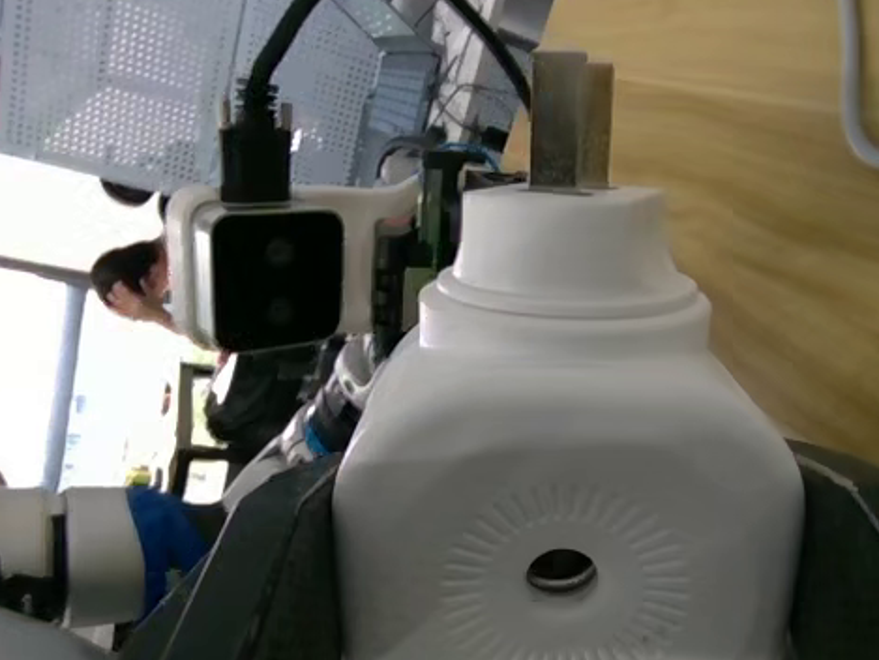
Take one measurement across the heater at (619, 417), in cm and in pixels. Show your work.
Real span ≈ 4.7 cm
Endpoints: (365, 401), (773, 428)
Span in pixels = √((773 − 365)² + (428 − 401)²) = 409 px
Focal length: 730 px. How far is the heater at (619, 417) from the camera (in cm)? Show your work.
Distance from the camera = focal length × real span ÷ span in pixels = 730 × 4.7 ÷ 409 = 8.4 cm
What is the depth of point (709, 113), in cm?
41.4
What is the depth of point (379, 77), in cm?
110.6
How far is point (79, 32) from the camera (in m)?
1.13
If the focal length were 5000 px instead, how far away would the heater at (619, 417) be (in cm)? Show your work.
Distance from the camera = focal length × real span ÷ span in pixels = 5000 × 4.7 ÷ 409 = 57.5 cm
